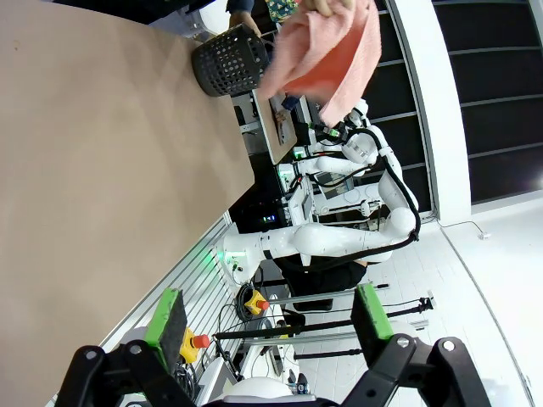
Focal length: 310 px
i need the depth for pixel (20, 113)
Use m. No need to be exact. Answer: 0.3
How much distance separates the camera from pixel (53, 315)? Use m. No need to be exact. Answer: 0.3
does pixel (520, 172) sit further than 2 m away from the lens
Return a boolean. Answer: true
How far into the scene is pixel (493, 25), counting from the camera? Use m. No need to be exact. Answer: 3.3
what depth is pixel (19, 230) at
Use m. No need to be exact. Answer: 0.3
What depth does the camera see pixel (410, 263) at? Use m. No need to be exact. Answer: 3.6
Could you check if pixel (445, 322) is closer to the camera than 0.9 m? Return a boolean. Answer: false
